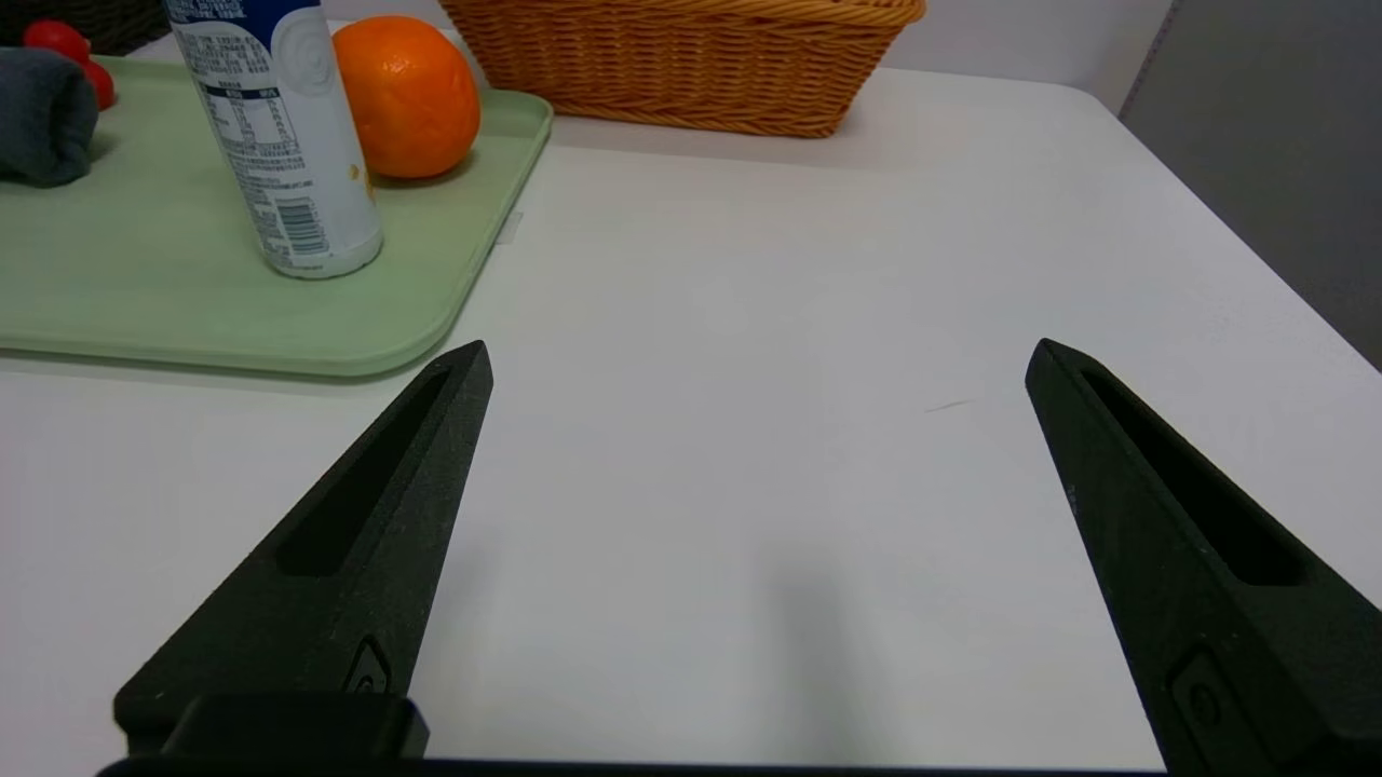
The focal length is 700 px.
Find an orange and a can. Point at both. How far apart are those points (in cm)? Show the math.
Orange: at (405, 71), depth ≈ 32.4 cm
Can: at (252, 41), depth ≈ 23.4 cm
Offset in the image plane ≈ 3.4 cm
Depth offset = 32.4 - 23.4 = 9.0 cm
Distance = √(offset in the image plane² + depth offset²) = √(3.4² + 9.0²) = 9.6 cm
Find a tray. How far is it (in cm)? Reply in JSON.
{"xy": [136, 273], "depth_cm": 29.8}
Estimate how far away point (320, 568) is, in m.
0.079
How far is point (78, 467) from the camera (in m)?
0.223
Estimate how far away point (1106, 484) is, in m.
0.095
